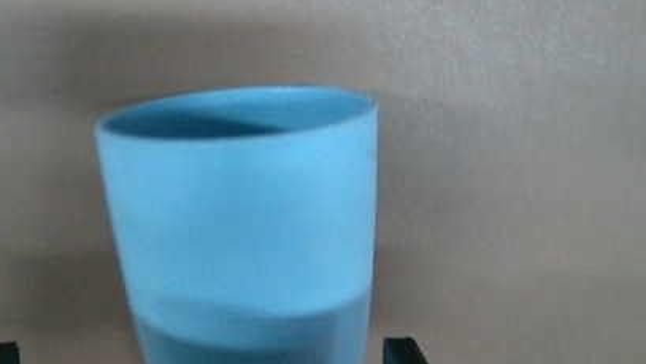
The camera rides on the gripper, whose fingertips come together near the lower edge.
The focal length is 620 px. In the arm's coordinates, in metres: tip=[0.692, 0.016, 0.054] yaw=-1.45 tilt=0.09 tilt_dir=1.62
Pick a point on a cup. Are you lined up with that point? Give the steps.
Cup: pixel (243, 269)
Going straight down, the gripper lands at: (203, 350)
Offset right in the picture ~ 0.012 m
Offset up in the picture ~ 0.027 m
Picture right, in the arm's axes = (cos(yaw), sin(yaw)) = (cos(-1.45), sin(-1.45)) = (0.121, -0.993)
Picture up, in the arm's axes = (-sin(yaw), cos(yaw)) = (0.993, 0.121)
Move = offset right * picture right + offset up * picture up = 0.012 * (0.121, -0.993) + 0.027 * (0.993, 0.121) = (0.028, -0.009) m
Target = tip + move = (0.692, 0.016) + (0.028, -0.009) = (0.720, 0.007) m
Length of the move = sqrt(0.028**2 + (-0.009)**2) = 0.029 m
Lined up (within 0.02 m)? 0.029 >= 0.02, so no
